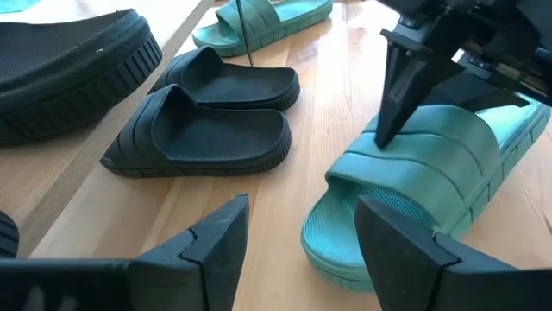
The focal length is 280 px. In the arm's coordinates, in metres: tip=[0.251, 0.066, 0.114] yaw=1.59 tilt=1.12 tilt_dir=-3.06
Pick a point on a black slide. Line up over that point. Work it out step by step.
Black slide: pixel (75, 64)
Going straight down, the gripper lands at: (316, 307)
Error right in the image: about -0.084 m
Error up in the image: about 0.041 m
Image right, in the arm's axes = (cos(yaw), sin(yaw)) = (cos(1.59), sin(1.59)) = (-0.019, 1.000)
Image up, in the arm's axes = (-sin(yaw), cos(yaw)) = (-1.000, -0.019)
Move = error right * image right + error up * image up = -0.084 * (-0.019, 1.000) + 0.041 * (-1.000, -0.019) = (-0.039, -0.085) m
Goal = tip + move = (0.251, 0.066) + (-0.039, -0.085) = (0.212, -0.019) m
Distance to move = sqrt((-0.039)^2 + (-0.085)^2) = 0.094 m
Lined up already (within 0.02 m)? 0.094 >= 0.02, so no
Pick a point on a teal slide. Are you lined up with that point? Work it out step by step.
Teal slide: pixel (435, 175)
Going straight down, the gripper lands at: (316, 307)
Error right in the image: about 0.080 m
Error up in the image: about 0.048 m
Image right, in the arm's axes = (cos(yaw), sin(yaw)) = (cos(1.59), sin(1.59)) = (-0.019, 1.000)
Image up, in the arm's axes = (-sin(yaw), cos(yaw)) = (-1.000, -0.019)
Move = error right * image right + error up * image up = 0.080 * (-0.019, 1.000) + 0.048 * (-1.000, -0.019) = (-0.050, 0.079) m
Goal = tip + move = (0.251, 0.066) + (-0.050, 0.079) = (0.201, 0.145) m
Distance to move = sqrt((-0.050)^2 + 0.079^2) = 0.093 m
Lined up (within 0.02 m)? 0.093 >= 0.02, so no
